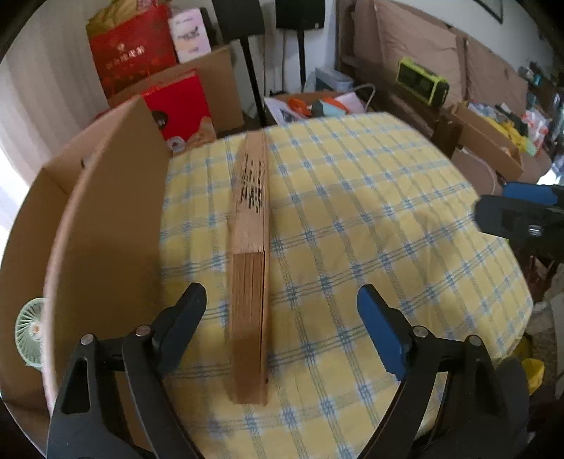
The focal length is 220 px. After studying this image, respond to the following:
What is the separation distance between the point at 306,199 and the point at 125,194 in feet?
0.574

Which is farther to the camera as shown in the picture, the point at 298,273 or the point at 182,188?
the point at 182,188

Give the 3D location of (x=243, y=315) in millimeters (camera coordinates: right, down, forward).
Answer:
(-28, 66, 151)

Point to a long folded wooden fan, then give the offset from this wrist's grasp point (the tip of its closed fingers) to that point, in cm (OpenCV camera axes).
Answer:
[250, 254], offset (-2.4, -1.2, 4.6)

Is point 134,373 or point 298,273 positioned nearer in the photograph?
point 134,373

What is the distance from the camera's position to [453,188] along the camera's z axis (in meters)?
0.215

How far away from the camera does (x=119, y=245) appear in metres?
0.131

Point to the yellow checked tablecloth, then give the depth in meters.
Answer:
(370, 226), 0.194 meters

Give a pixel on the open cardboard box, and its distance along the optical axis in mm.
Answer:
[102, 226], 115 mm

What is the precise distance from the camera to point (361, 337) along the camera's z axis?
5.53 inches

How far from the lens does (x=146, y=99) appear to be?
0.372m

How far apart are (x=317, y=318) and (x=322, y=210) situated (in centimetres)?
10.4

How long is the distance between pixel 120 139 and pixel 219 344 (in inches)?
7.89

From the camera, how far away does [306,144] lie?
271 mm

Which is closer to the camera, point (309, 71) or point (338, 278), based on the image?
point (338, 278)

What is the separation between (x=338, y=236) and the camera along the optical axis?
0.628ft

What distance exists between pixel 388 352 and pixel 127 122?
27.5 centimetres

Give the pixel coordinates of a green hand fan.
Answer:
[32, 328]

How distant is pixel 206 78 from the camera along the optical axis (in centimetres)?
46.4

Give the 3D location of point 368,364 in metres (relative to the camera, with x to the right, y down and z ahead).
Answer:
(0.065, 0.101, 0.128)

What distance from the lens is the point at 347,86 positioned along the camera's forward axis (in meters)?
0.701
